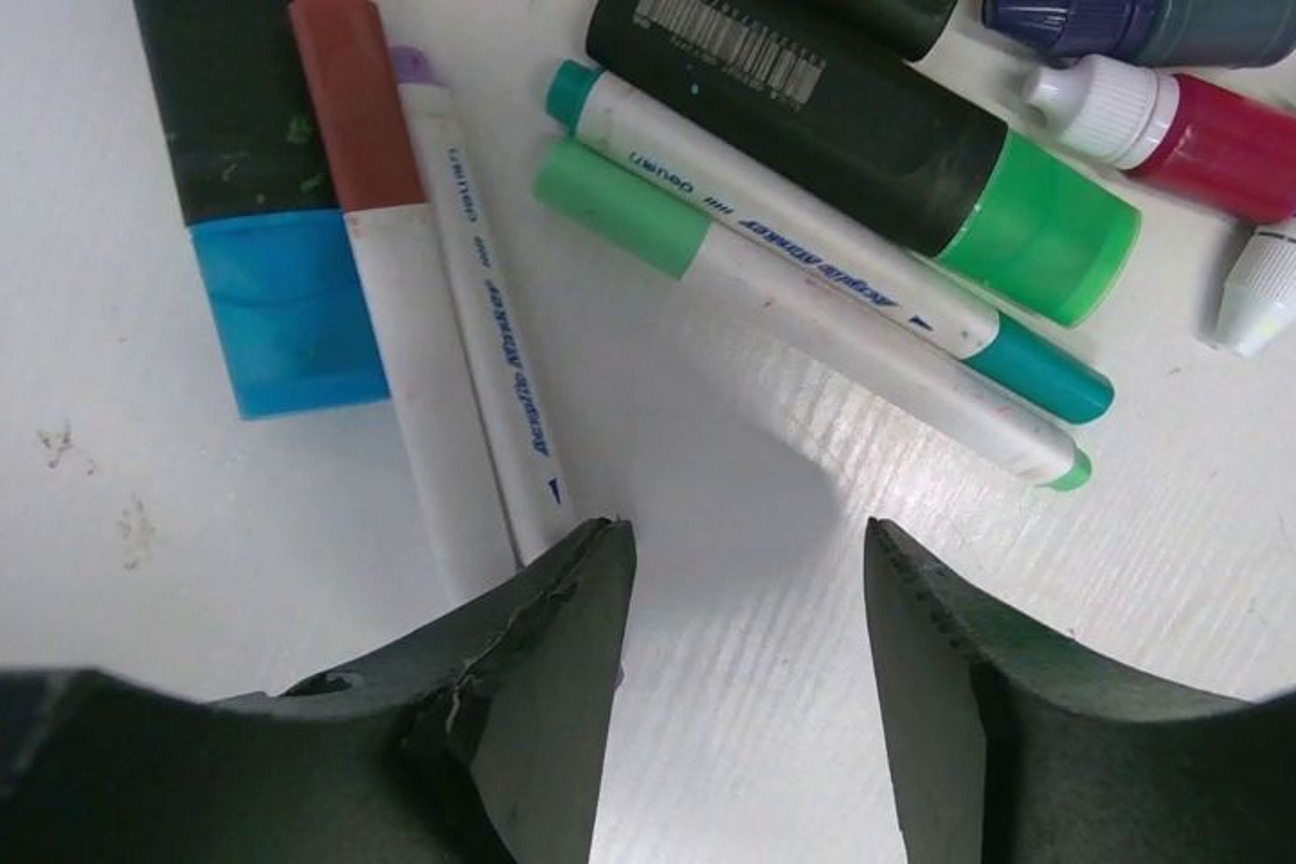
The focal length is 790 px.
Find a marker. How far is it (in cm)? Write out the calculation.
Pixel: (771, 296)
Opposite edges: (542, 165), (1090, 475)
Apparent size = sqrt((1090 - 542)**2 + (475 - 165)**2) = 630 px
Physical size ~ 12.1 cm
Distance from the camera = focal length * physical size / apparent size = 790 * 12.1 / 630 = 15.2 cm
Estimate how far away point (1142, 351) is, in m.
0.167
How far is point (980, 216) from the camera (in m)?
0.139
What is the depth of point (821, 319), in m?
0.143
